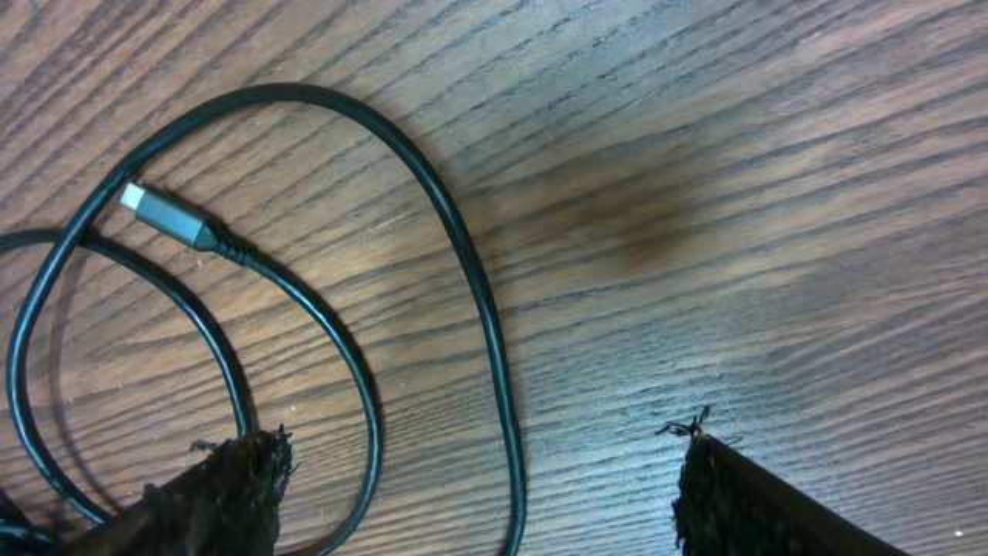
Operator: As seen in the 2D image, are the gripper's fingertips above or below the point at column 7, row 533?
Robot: above
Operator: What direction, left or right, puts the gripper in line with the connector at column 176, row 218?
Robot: left
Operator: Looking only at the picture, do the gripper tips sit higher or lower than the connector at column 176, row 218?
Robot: lower
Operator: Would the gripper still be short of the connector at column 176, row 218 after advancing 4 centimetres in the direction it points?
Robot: yes
